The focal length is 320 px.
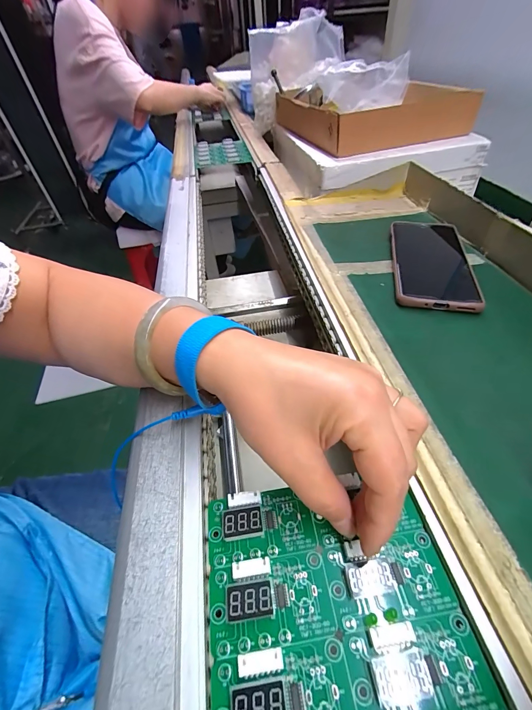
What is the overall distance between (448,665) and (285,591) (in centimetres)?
7.8

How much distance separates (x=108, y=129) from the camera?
3.366 feet

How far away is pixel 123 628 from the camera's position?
15.0 centimetres

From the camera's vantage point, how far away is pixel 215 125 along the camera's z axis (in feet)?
4.449

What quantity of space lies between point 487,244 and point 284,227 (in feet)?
0.835

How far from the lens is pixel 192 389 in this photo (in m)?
0.185

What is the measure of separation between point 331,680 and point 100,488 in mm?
316

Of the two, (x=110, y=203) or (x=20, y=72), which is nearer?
(x=110, y=203)

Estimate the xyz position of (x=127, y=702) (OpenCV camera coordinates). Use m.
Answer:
(-0.058, 0.147, 0.134)

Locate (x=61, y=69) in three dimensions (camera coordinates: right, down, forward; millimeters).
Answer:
(-617, -859, 952)

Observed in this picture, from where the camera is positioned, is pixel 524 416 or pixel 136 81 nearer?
pixel 524 416

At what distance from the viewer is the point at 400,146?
0.519 metres

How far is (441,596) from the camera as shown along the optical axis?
160 millimetres

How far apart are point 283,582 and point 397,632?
0.187ft

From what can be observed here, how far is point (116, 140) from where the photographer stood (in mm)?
1103

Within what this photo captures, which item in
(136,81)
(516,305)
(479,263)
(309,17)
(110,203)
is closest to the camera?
(516,305)

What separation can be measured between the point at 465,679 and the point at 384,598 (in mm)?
41

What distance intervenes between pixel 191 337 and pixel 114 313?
0.257ft

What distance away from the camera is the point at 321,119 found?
51.9 centimetres

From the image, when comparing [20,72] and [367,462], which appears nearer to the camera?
[367,462]

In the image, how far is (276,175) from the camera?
1.924 feet

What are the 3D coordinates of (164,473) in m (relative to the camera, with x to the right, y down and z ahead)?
(-0.064, 0.076, 0.201)

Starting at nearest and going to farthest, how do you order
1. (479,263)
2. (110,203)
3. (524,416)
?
(524,416), (479,263), (110,203)
